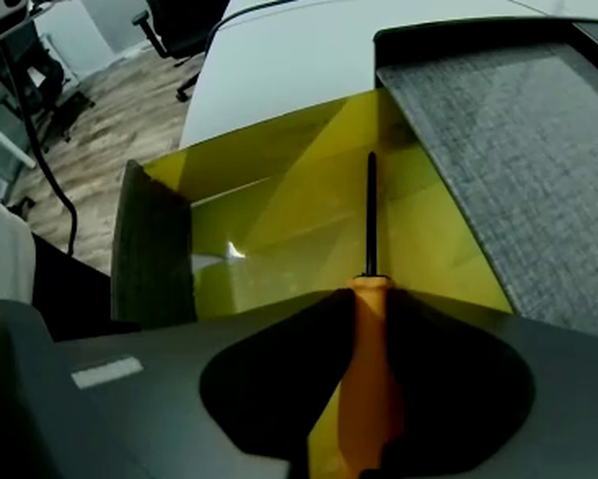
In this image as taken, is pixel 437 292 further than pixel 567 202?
Yes

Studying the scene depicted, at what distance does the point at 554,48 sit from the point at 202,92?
0.974 ft

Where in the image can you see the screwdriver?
(365,378)

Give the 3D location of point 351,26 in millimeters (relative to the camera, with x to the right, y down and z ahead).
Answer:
(44, -230, 200)

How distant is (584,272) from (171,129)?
5.496 feet

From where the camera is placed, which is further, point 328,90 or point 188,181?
point 328,90

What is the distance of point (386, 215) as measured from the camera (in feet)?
0.434

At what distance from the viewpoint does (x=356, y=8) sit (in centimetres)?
21.2

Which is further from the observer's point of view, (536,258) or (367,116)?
(367,116)

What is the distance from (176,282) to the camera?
141 millimetres

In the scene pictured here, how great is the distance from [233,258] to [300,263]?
0.134 feet

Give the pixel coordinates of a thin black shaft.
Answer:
(370, 215)

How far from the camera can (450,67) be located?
0.268 feet

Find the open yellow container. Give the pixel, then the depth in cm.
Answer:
[285, 197], 15.2 cm

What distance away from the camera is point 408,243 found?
0.411ft

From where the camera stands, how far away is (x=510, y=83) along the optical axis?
7.0 centimetres

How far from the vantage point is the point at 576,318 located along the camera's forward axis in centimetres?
4.6

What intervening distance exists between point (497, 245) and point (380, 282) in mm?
56

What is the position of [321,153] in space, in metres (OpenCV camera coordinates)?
(0.012, -0.051, 0.144)

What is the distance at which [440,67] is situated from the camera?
0.084m
